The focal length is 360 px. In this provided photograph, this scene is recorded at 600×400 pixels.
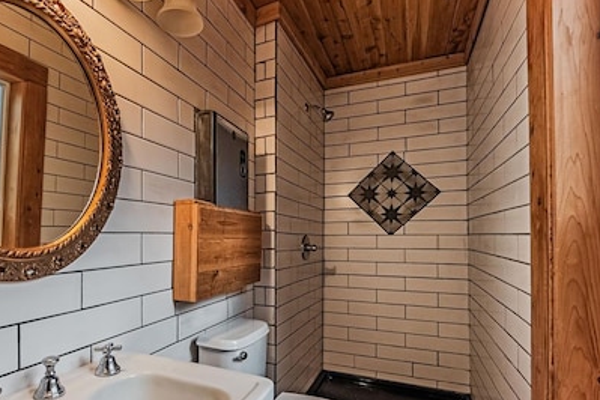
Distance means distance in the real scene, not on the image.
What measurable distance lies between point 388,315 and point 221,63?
2065 millimetres

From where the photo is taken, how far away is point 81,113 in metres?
0.95

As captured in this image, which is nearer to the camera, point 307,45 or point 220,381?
point 220,381

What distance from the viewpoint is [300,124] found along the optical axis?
2.51 meters

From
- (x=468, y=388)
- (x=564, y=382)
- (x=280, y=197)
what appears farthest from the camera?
(x=468, y=388)

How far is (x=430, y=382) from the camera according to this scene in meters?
2.60

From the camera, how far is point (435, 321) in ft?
8.75

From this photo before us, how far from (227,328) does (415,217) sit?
1.73 meters

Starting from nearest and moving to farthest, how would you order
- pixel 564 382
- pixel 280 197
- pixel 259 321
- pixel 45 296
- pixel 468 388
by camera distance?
pixel 45 296, pixel 564 382, pixel 259 321, pixel 280 197, pixel 468 388

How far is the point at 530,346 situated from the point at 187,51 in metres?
1.66

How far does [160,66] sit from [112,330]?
959mm

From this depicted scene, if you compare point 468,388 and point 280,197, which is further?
point 468,388

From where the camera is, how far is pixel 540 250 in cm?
118

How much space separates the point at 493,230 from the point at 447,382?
4.28 feet

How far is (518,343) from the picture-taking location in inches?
56.8

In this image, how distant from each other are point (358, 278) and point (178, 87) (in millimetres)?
1989

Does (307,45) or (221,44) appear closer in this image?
(221,44)

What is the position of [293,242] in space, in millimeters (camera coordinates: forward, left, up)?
(2316, 63, -286)

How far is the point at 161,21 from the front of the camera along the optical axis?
133 centimetres

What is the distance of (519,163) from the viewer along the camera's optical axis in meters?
1.50

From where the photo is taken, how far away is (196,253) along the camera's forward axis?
130 centimetres

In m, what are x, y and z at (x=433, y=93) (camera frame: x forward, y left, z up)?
(2.89, -0.90, 0.72)

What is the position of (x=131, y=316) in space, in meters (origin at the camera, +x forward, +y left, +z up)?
(1.07, 0.56, -0.38)
